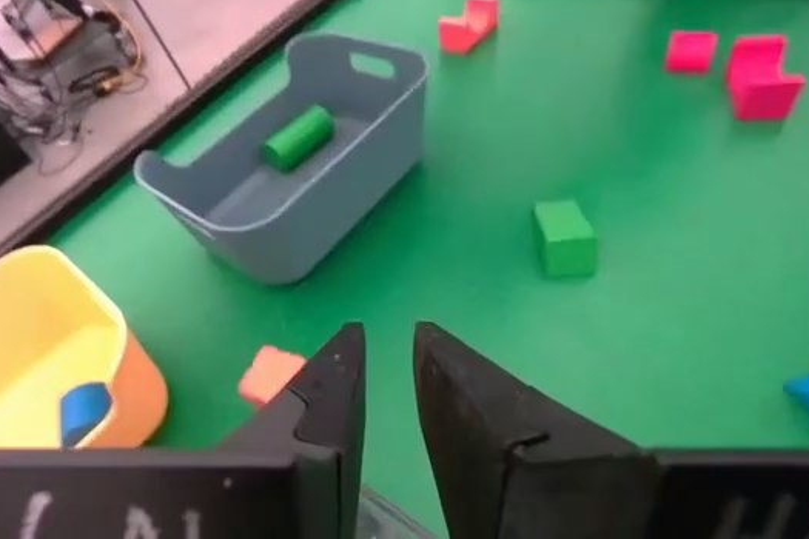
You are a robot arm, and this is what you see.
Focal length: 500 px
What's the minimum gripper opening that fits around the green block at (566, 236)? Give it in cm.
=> Something like 3.2 cm.
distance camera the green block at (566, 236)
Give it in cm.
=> I'd say 30.9 cm.
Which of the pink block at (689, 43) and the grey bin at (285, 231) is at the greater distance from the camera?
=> The pink block is the more distant one.
